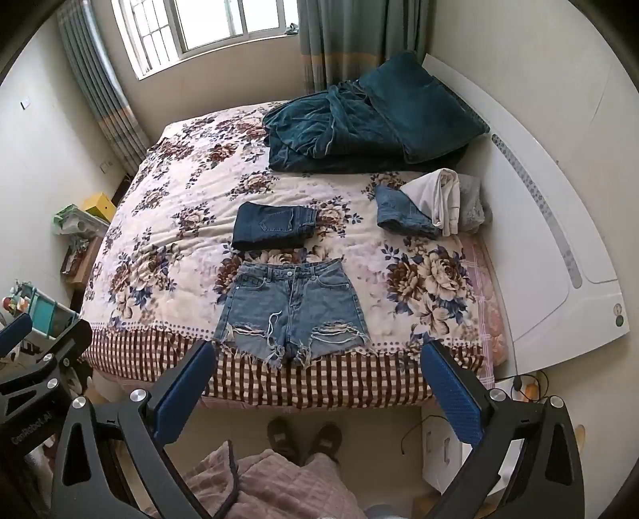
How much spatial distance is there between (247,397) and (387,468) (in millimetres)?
969

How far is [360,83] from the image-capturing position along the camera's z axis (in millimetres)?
1185

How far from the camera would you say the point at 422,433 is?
1.096 metres

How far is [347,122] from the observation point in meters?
1.069

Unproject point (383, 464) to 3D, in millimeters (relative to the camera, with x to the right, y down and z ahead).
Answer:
(397, 1055, 1032)

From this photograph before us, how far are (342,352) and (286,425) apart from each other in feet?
2.320

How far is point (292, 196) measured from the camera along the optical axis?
1113 mm

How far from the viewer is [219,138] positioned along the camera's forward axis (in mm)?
1417

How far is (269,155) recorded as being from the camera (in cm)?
124.3

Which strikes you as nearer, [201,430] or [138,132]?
[201,430]

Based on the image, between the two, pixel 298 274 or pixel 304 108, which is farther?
pixel 304 108

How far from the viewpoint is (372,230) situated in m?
1.009

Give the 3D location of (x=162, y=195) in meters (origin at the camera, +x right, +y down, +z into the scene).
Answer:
(-0.875, -0.468, 1.191)

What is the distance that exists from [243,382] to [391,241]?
2.594 ft

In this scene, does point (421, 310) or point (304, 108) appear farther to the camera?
point (304, 108)

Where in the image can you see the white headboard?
[559, 248]

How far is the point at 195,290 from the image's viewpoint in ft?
3.039

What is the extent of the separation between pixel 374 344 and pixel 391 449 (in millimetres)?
825
